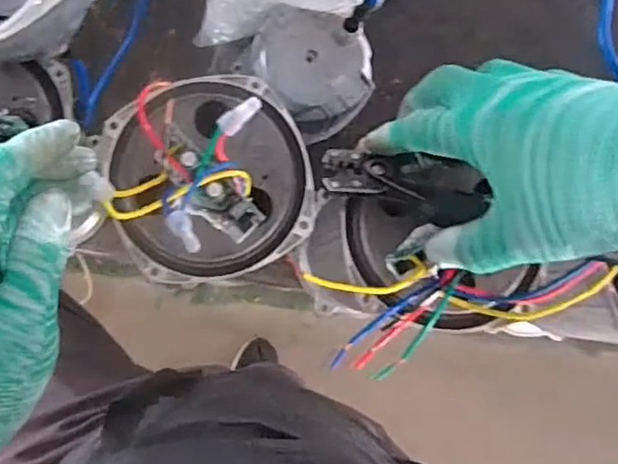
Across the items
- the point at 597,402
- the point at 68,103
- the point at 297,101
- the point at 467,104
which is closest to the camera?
the point at 467,104

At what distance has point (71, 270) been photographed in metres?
1.21

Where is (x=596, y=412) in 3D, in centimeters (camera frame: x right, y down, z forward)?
(65.2, 41.4, 158.7)

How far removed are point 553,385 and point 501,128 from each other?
57.86 inches

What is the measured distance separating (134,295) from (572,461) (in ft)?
3.72

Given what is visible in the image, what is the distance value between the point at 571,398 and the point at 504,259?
4.743 ft

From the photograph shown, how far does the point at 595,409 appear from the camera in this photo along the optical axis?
158.8 centimetres

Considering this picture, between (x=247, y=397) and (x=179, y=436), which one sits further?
(x=247, y=397)

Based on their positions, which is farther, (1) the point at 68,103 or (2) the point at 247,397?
(2) the point at 247,397

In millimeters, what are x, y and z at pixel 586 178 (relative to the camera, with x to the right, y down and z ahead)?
(118, -26, 286)

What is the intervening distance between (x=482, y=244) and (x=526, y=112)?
69 mm

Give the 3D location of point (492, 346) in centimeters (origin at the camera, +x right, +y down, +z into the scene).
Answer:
(45.1, 28.5, 167.9)

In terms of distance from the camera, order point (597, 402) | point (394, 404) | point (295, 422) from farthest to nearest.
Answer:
1. point (394, 404)
2. point (597, 402)
3. point (295, 422)

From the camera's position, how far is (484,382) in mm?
1696

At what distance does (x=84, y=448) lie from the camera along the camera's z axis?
491 mm

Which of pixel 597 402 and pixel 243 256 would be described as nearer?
pixel 243 256

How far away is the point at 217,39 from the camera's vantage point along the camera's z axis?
61.3 cm

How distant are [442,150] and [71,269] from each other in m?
1.06

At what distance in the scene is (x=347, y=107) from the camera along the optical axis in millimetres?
579

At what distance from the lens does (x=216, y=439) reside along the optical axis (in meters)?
0.40

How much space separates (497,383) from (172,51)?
1364 mm

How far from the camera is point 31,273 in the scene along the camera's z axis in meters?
0.24

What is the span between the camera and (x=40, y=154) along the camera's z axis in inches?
9.42
